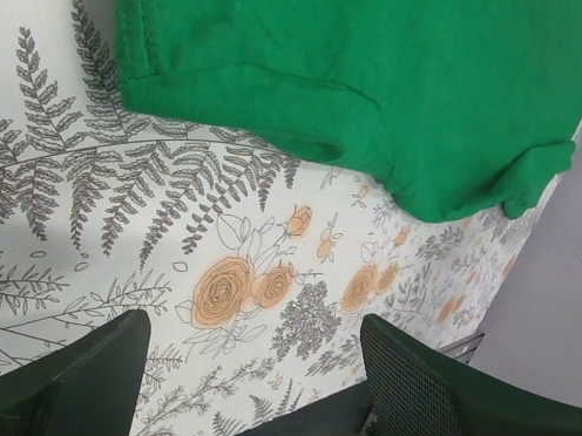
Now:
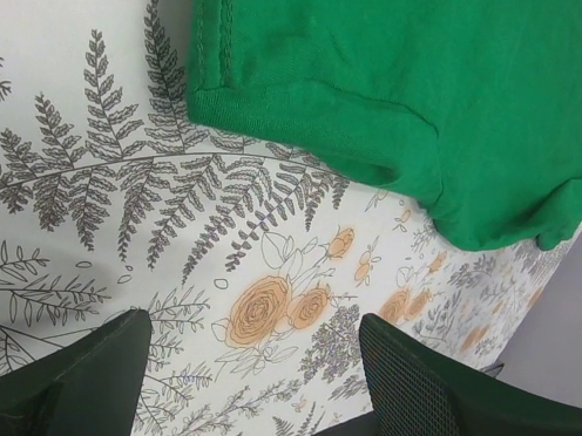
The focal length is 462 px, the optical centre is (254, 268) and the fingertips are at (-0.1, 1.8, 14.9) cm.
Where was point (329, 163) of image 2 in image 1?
[275, 144]
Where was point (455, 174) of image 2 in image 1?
[406, 147]
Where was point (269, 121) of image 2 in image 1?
[203, 105]
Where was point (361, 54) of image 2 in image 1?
[293, 36]
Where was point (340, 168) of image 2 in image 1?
[286, 147]
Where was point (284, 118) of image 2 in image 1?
[219, 102]
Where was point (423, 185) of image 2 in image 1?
[373, 160]
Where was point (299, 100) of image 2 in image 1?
[232, 83]
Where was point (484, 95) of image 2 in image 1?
[426, 69]
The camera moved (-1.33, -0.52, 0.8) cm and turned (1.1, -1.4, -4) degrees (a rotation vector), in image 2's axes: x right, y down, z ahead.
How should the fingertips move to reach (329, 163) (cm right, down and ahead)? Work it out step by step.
Match in image 1: (275, 144)
Lens distortion: small
Corrected for the turn = (275, 144) rotated by (-1.1, 1.4, 4) degrees = (294, 155)
Disparity in x = 294 − 329 = -35 px
Pixels from centre = 294 − 254 = 40 px
Depth = (focal length × move right − pixels from centre × move ahead) / disparity = (462 × (-1.33) − 40 × 0.8) / (-35) = (-614.46 − 32) / (-35) = -646.46 / (-35) = 18.5 cm
Right of the camera = (x − centre x) × depth / focal length = (329 − 254) × 18.5 / 462 = 3.0 cm
Down from the camera = (y − centre y) × depth / focal length = (163 − 268) × 18.5 / 462 = -4.2 cm
Offset = (right, down, depth) − fingertips = (3.0, -4.2, 18.5) − (-0.1, 1.8, 14.9) = (3.1, -6.0, 3.6) cm
Between the fingers? no
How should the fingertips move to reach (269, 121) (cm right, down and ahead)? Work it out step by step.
Match in image 1: (203, 105)
Lens distortion: small
Corrected for the turn = (203, 105) rotated by (-1.1, 1.4, 4) degrees = (226, 112)
Disparity in x = 226 − 269 = -43 px
Pixels from centre = 226 − 254 = -28 px
Depth = (focal length × move right − pixels from centre × move ahead) / disparity = (462 × (-1.33) − (-28) × 0.8) / (-43) = (-614.46 − (-22.4)) / (-43) = -592.06 / (-43) = 13.8 cm
Right of the camera = (x − centre x) × depth / focal length = (269 − 254) × 13.8 / 462 = 0.4 cm
Down from the camera = (y − centre y) × depth / focal length = (121 − 268) × 13.8 / 462 = -4.4 cm
Offset = (right, down, depth) − fingertips = (0.4, -4.4, 13.8) − (-0.1, 1.8, 14.9) = (0.5, -6.2, -1.1) cm
Between the fingers? no
